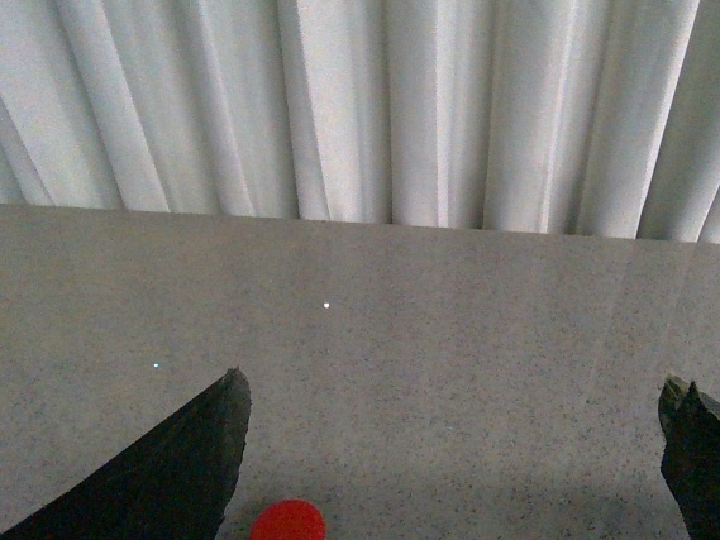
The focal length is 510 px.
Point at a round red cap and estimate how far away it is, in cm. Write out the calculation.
Position in the image: (287, 536)
Endpoints: (249, 538), (324, 538)
Apparent size = 324 − 249 = 75 px
Physical size ≈ 3.7 cm
Distance = focal length × physical size ÷ apparent size = 510 × 3.7 ÷ 75 = 25.2 cm
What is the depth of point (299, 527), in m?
0.254
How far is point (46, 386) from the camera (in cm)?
44.1
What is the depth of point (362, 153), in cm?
68.1
